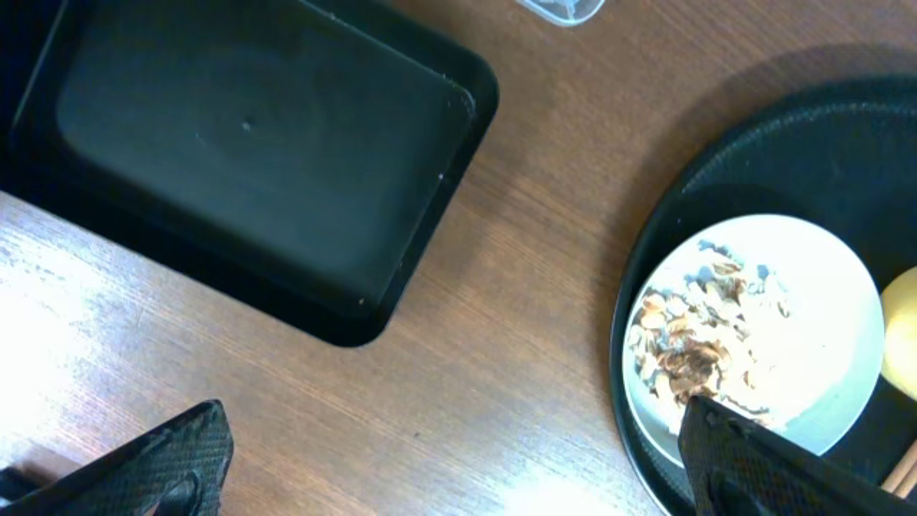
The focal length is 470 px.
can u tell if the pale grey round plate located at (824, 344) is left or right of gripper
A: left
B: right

B

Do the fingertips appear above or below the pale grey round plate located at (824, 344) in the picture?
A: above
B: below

B

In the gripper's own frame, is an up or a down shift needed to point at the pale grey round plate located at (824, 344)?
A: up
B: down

B

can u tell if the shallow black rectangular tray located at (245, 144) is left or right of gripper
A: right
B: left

B

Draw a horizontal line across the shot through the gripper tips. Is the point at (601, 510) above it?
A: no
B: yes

A

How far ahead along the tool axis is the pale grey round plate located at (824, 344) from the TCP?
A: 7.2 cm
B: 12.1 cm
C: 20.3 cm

C

